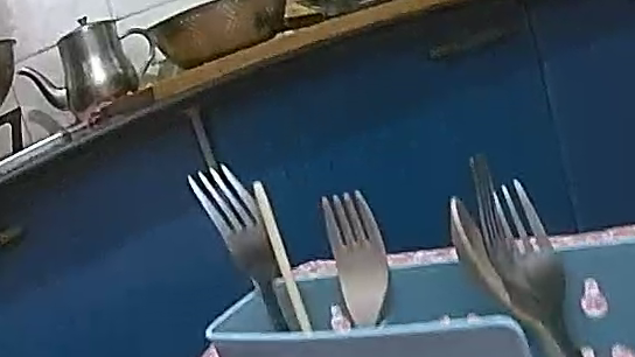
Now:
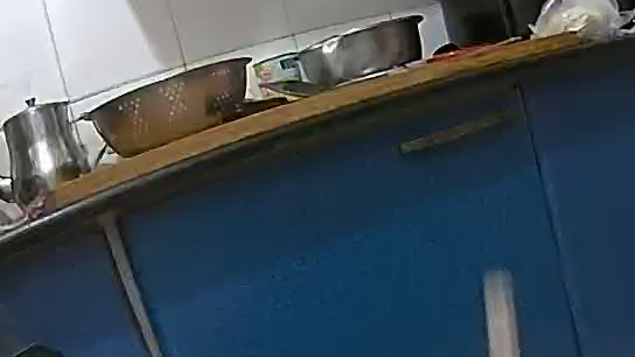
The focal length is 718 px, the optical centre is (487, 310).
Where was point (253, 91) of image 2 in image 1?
[292, 8]
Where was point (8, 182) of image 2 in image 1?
[64, 92]
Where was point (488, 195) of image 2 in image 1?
[499, 94]
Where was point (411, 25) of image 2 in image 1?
out of view
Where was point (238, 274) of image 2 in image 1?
[300, 156]
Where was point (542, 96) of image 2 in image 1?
[543, 12]
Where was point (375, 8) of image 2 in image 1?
out of view
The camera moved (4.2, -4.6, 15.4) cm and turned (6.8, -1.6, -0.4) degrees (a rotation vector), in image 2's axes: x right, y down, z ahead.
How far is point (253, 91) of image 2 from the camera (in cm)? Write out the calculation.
In image 1: (292, 8)
Lens distortion: too large to triangulate
Depth by eye ≈ 88.3 cm
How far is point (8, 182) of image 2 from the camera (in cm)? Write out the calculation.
In image 1: (64, 92)
Lens distortion: too large to triangulate
Depth by eye ≈ 82.5 cm
